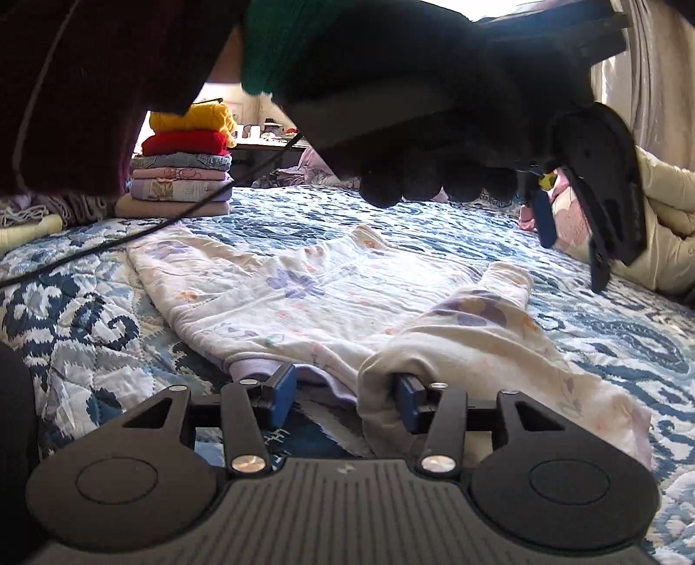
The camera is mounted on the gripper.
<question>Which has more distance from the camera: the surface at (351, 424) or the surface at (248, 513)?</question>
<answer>surface at (351, 424)</answer>
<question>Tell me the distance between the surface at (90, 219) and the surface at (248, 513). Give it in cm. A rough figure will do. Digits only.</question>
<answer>65</answer>
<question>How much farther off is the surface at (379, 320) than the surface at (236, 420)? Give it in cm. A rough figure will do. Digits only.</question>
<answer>17</answer>
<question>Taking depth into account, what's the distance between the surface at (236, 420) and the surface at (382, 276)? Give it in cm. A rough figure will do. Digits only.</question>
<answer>27</answer>
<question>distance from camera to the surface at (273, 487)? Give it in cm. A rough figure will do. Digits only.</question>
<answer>5</answer>
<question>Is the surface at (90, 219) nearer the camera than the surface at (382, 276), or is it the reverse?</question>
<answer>surface at (382, 276)</answer>
